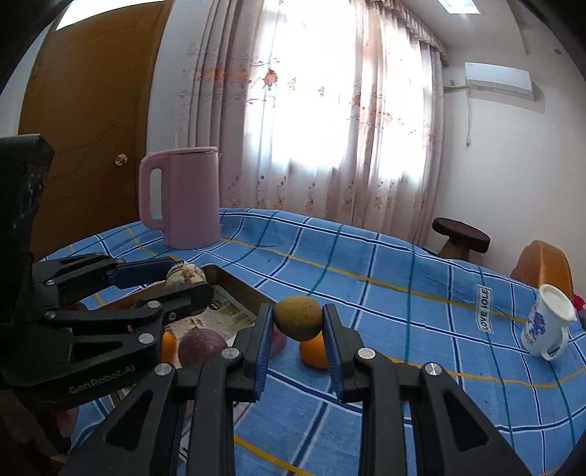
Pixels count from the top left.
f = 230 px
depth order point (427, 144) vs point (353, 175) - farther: point (427, 144)
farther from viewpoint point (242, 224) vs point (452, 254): point (452, 254)
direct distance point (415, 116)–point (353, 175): 104 centimeters
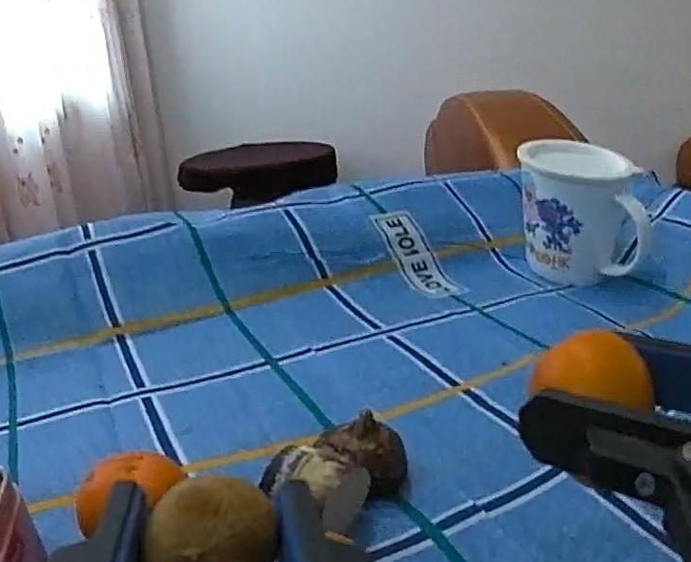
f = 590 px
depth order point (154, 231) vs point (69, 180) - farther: point (69, 180)
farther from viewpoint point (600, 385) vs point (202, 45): point (202, 45)
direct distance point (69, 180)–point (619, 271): 179 centimeters
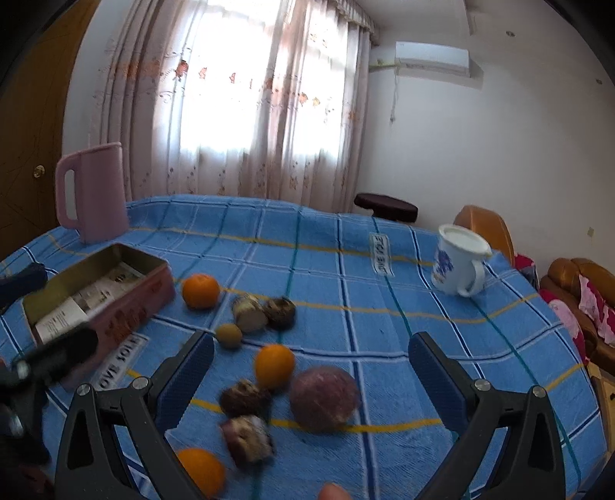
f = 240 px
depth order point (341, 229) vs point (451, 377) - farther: point (341, 229)
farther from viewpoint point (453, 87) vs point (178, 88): point (453, 87)
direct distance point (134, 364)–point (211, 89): 134 centimeters
